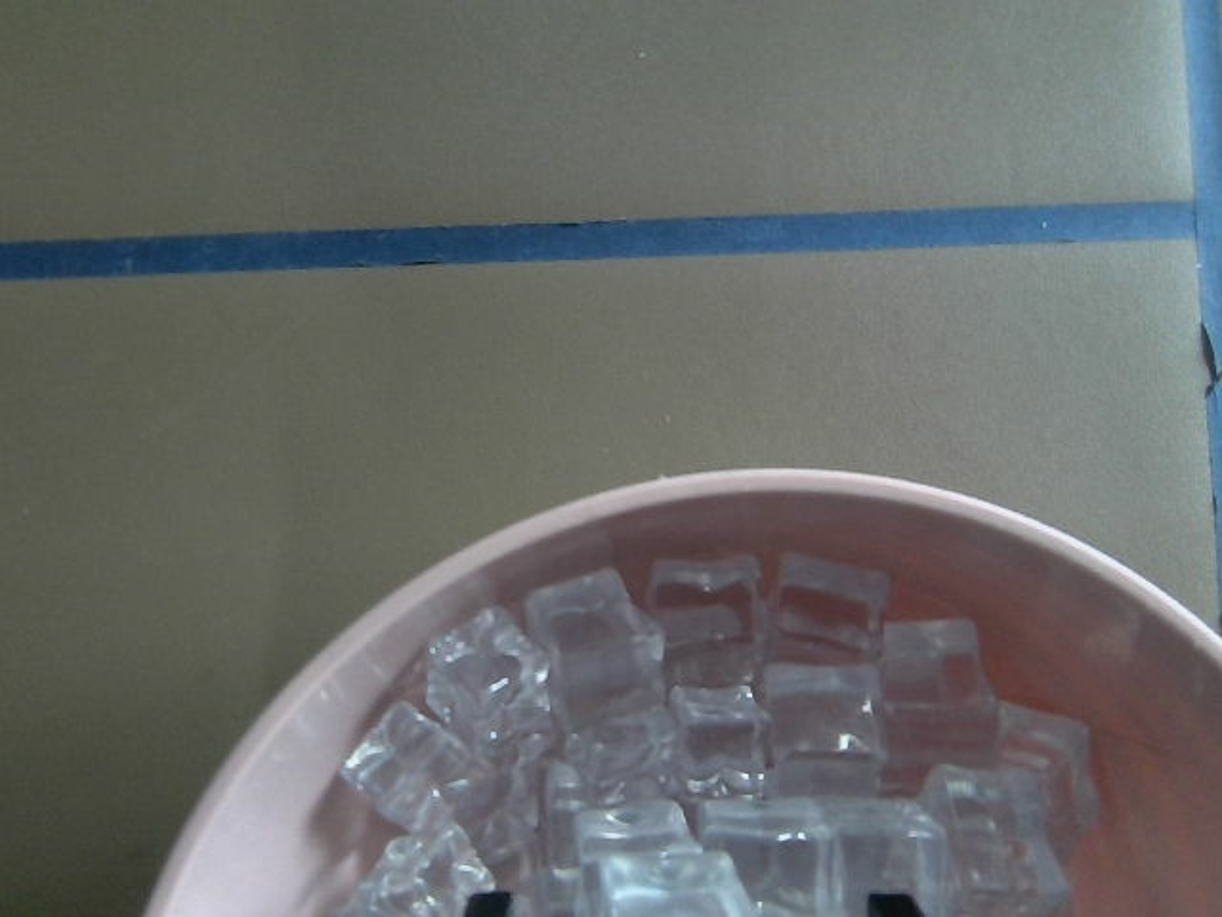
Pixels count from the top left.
The real-world width of the ice cube @ (707,602) is close to 22 mm.
Measured point to point, the pink bowl @ (1083,640) and the ice cube @ (707,602) are 71 mm apart.
When the ice cube @ (707,602) and the pink bowl @ (1083,640) are compared by distance to the camera, the closer is the pink bowl.
